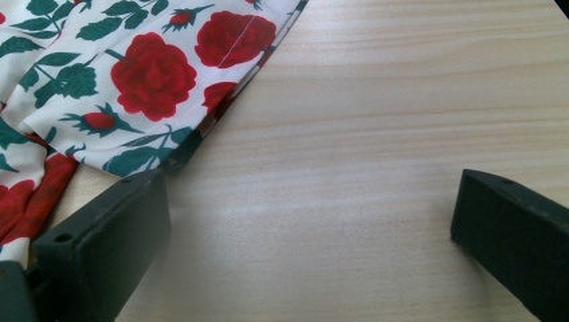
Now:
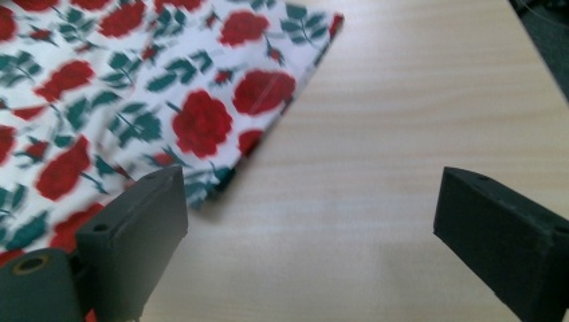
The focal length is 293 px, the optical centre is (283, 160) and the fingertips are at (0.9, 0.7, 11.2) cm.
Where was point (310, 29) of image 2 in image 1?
out of view
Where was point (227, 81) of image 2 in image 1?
[188, 24]
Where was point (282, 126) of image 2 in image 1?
[260, 79]
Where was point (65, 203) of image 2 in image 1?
out of view
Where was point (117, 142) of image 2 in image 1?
[32, 101]
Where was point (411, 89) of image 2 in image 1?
[414, 37]
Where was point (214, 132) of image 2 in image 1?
[171, 87]
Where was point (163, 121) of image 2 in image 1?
[99, 73]
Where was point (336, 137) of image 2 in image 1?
[329, 92]
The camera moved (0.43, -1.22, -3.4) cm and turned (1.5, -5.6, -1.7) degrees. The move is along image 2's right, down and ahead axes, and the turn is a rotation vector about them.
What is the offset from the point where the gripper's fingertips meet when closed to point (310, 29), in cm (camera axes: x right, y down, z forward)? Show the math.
In image 1: out of view, so can't triangulate
Depth ≈ 19.5 cm
Right of the camera = (x − centre x) × depth ÷ focal length = (310 − 283) × 19.5 ÷ 293 = 1.8 cm
Down from the camera = (y − centre y) × depth ÷ focal length = (29 − 160) × 19.5 ÷ 293 = -8.7 cm
Offset = (right, down, depth) − fingertips = (1.8, -8.7, 19.5) − (0.9, 0.7, 11.2) = (0.9, -9.4, 8.3) cm
Between the fingers? no
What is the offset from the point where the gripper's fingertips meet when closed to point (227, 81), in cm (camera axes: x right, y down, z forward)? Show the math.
In image 1: (188, 24)
Lens distortion: small
Corrected for the turn = (188, 24) rotated by (-1.5, 5.6, 1.7) degrees = (223, 34)
Parallax in y = 34 − 81 = -47 px
Pixels from centre = 34 − 160 = -126 px
Depth = (focal length × move down − pixels from centre × move ahead) ÷ parallax = (293 × (-1.22) − (-126) × (-3.4)) ÷ (-47) = (-357.46 − 428.4) ÷ (-47) = -785.86 ÷ (-47) = 16.7 cm
Right of the camera = (x − centre x) × depth ÷ focal length = (227 − 283) × 16.7 ÷ 293 = -3.2 cm
Down from the camera = (y − centre y) × depth ÷ focal length = (81 − 160) × 16.7 ÷ 293 = -4.5 cm
Offset = (right, down, depth) − fingertips = (-3.2, -4.5, 16.7) − (0.9, 0.7, 11.2) = (-4.1, -5.2, 5.5) cm
Between the fingers? no
